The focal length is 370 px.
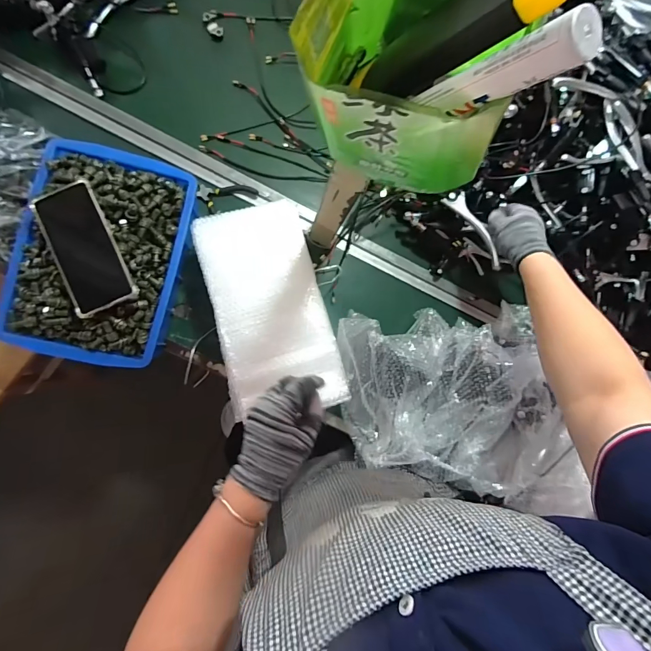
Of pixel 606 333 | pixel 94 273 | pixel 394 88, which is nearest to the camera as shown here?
pixel 394 88

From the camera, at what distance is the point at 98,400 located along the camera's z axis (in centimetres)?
145.4

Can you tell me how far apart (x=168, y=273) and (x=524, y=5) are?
0.51 metres

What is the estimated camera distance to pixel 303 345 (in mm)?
534

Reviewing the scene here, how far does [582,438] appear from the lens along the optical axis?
37.6 cm

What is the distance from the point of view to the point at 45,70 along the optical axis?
61.7 centimetres

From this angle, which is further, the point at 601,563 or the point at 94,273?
the point at 94,273

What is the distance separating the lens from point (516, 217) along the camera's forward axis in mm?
536

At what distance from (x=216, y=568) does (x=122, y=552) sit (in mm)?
1769

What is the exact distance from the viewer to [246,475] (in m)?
0.38

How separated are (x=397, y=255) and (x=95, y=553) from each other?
1884mm

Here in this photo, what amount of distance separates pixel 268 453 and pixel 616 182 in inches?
26.86

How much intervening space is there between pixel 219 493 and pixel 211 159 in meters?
0.53

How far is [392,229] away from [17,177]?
60.0 cm

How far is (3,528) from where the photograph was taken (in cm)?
145.7

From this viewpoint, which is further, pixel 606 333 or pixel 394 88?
pixel 606 333

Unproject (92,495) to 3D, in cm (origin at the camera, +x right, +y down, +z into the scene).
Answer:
(-98.1, 71.6, 155.4)

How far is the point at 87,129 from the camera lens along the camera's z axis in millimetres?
628

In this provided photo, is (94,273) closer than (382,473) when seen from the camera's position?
Yes

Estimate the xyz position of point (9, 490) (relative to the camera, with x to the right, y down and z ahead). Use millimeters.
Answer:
(-1221, 635, 1426)

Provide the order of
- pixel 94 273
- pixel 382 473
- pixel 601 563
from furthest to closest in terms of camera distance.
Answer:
pixel 382 473
pixel 94 273
pixel 601 563

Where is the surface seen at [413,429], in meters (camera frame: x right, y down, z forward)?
(0.143, 0.169, 0.601)

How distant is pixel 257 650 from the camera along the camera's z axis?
239 millimetres
